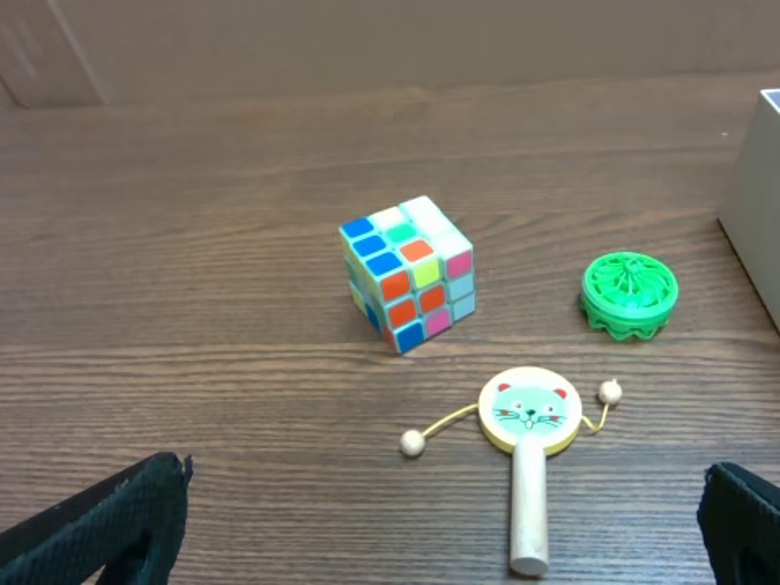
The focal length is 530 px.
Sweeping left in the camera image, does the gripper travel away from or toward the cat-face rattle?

Away from

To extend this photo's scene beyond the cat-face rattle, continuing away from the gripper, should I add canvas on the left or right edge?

Right

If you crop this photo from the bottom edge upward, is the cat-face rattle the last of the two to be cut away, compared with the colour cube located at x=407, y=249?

No

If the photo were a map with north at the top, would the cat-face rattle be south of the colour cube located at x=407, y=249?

Yes

